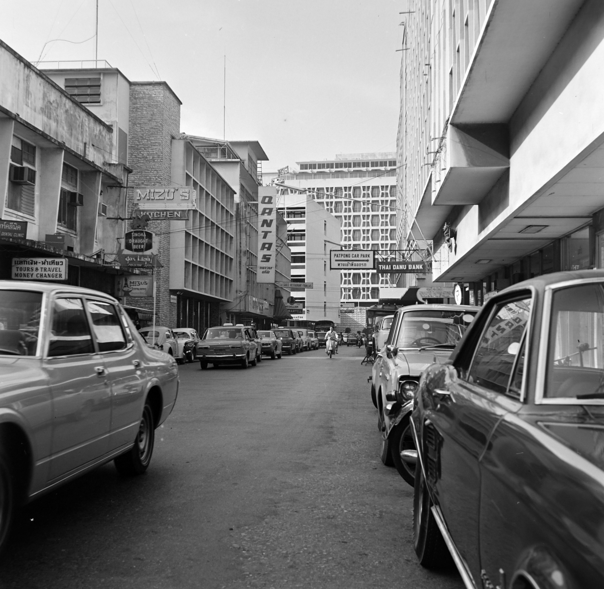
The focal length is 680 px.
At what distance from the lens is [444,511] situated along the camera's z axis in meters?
3.21

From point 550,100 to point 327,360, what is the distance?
24263 millimetres

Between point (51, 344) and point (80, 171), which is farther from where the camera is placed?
point (80, 171)

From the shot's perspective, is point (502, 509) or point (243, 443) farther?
point (243, 443)

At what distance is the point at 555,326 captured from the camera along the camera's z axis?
2.40 meters

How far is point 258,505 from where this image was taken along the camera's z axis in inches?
209

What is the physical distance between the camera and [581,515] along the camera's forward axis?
1.62m

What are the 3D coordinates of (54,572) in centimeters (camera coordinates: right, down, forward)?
(-136, 153, 374)

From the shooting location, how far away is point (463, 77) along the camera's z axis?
14.5 metres

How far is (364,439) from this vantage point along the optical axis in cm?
874

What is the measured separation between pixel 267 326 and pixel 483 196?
63.4m

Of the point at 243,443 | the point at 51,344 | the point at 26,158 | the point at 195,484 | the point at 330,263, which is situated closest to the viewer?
the point at 51,344

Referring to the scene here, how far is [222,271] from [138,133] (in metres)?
16.0

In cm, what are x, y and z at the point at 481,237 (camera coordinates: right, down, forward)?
(455, -145, 1722)

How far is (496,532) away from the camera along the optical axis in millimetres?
2174

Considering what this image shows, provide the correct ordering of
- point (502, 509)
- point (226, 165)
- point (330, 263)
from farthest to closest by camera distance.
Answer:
point (226, 165) > point (330, 263) > point (502, 509)

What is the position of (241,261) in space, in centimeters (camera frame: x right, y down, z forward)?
(-544, -294, 6075)

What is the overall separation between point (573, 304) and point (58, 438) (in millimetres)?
3211

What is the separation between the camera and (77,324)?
5.11 m

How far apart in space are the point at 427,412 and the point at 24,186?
21.2 m

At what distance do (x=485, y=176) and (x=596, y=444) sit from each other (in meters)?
14.1

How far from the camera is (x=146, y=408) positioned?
6.44 m
